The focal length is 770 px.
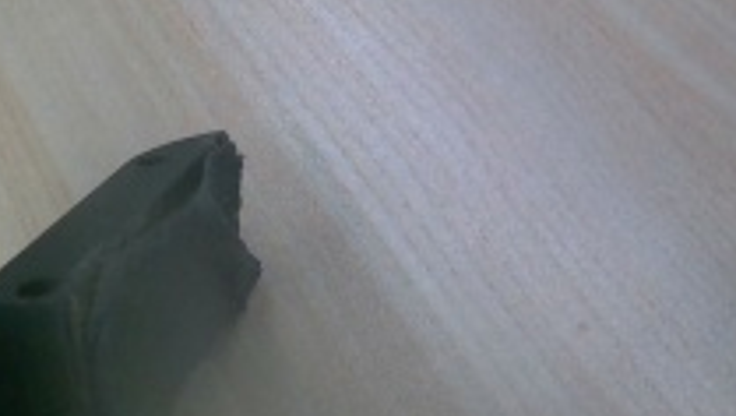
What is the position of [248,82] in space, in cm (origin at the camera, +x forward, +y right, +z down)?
(12.2, -1.8, -2.0)

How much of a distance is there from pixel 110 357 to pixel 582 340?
0.192ft

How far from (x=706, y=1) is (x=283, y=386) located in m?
0.09

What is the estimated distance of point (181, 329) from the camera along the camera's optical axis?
0.08 metres

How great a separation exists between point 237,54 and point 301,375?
5.2cm

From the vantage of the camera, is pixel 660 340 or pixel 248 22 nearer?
pixel 660 340

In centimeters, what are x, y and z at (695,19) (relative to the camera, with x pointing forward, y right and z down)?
(11.7, 5.3, -3.1)

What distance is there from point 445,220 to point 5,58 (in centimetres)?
7.6

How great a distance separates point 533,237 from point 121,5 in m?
0.08

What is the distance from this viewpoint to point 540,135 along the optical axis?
11.2 cm

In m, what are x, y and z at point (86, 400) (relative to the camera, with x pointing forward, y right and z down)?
(0.067, -0.022, 0.015)

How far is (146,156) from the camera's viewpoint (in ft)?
0.28

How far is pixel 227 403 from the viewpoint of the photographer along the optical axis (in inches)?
4.08

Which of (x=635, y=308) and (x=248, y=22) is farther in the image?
(x=248, y=22)

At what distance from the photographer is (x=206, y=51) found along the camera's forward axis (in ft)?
0.41

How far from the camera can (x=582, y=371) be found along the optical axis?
9.8 centimetres

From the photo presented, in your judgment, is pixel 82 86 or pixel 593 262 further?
pixel 82 86

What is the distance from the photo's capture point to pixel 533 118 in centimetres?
11.4

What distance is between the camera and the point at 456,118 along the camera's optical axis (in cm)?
11.5

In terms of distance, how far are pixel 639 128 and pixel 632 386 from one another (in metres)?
0.04

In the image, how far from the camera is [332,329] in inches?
4.15
